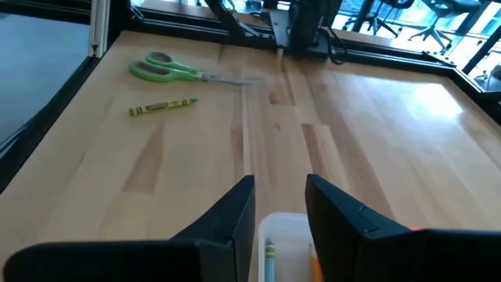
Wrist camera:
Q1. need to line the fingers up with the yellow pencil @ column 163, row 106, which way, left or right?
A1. Left

